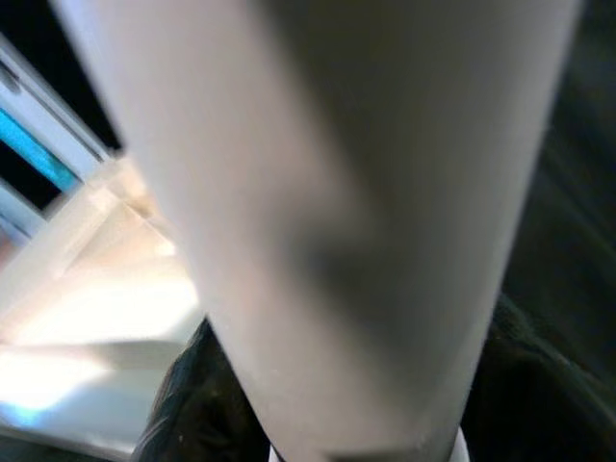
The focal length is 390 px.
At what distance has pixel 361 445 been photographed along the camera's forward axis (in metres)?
0.057

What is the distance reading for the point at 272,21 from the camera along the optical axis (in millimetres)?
38

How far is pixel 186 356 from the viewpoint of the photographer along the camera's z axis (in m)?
0.064

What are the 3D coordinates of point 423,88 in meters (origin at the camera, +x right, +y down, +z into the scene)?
(0.012, -0.015, 0.041)

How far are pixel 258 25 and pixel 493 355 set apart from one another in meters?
0.057

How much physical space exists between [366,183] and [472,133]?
1.4cm

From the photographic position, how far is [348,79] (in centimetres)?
4.0

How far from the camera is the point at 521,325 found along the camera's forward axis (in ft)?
0.210

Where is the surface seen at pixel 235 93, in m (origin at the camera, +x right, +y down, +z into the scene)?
(-0.008, -0.014, 0.043)

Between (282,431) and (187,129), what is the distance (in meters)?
0.047

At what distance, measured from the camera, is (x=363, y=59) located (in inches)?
1.56

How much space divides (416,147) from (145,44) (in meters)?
0.032

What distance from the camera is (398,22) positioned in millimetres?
38

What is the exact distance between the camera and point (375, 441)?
0.185ft

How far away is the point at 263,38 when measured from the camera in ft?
0.128

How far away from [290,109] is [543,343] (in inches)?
2.12

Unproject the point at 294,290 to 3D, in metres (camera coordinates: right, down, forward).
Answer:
(-0.002, 0.009, 0.053)

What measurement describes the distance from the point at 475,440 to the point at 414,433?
1.4cm
